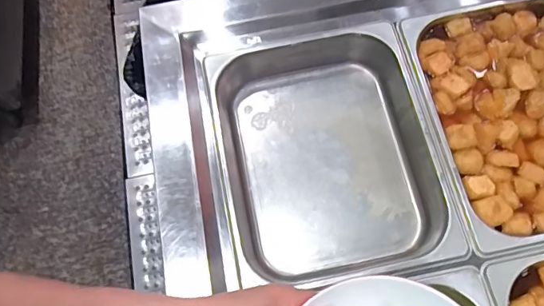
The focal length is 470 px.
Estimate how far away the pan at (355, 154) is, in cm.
60.1
